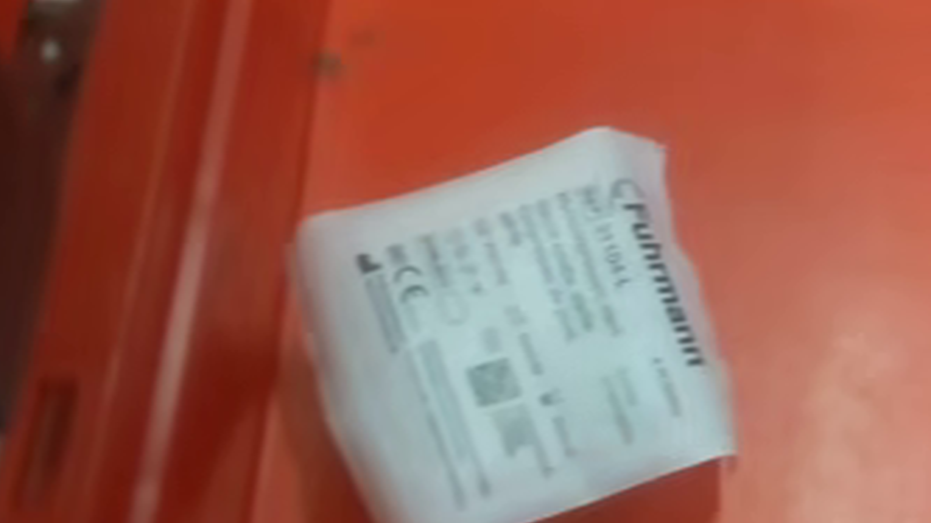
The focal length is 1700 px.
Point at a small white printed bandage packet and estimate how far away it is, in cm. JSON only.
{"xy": [507, 325], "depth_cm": 31.5}
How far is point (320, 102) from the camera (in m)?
0.368
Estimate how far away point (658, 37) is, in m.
0.378
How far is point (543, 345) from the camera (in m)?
0.315
